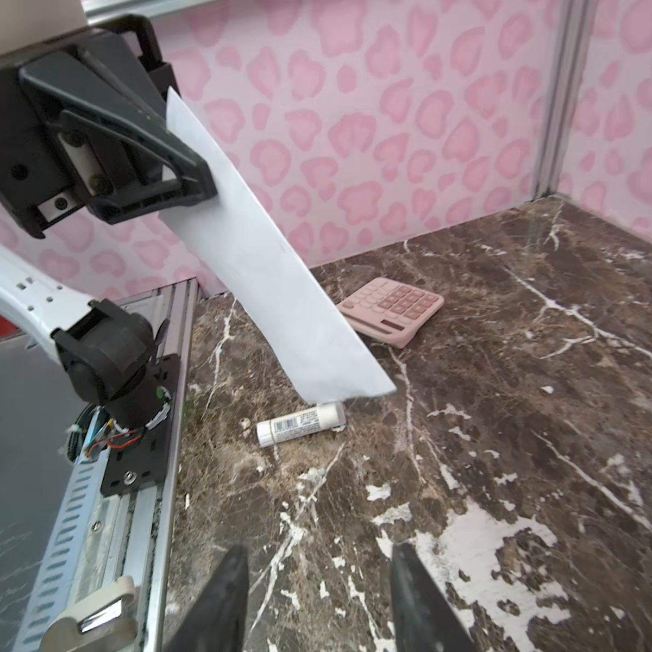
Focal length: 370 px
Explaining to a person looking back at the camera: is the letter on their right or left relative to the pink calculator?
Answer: right
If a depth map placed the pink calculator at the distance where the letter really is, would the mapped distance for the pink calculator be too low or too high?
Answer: too low
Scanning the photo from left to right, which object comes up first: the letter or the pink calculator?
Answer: the letter
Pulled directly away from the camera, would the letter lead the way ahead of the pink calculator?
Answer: no
